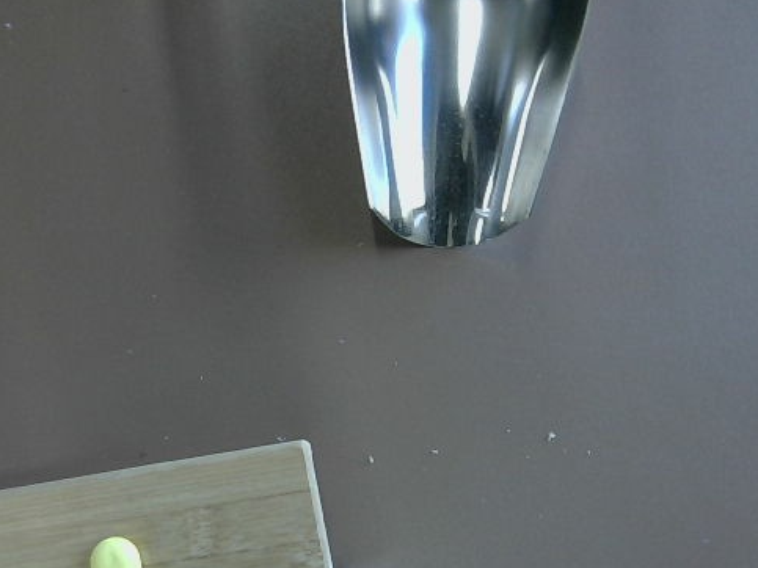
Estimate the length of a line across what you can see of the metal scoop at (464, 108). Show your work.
Real span ≈ 8.7 cm
Edge pixels: (353, 108), (562, 108)
Span in the image = 562 - 353 = 209 px
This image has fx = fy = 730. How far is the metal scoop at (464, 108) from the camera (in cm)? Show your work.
Distance from the camera = focal length · real span / span in the image = 730 · 8.7 / 209 = 30.4 cm
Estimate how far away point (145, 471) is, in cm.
32.5
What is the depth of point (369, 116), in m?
0.30
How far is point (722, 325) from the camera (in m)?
0.32
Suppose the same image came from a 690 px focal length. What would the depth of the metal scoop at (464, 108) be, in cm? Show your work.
Distance from the camera = focal length · real span / span in the image = 690 · 8.7 / 209 = 28.7 cm
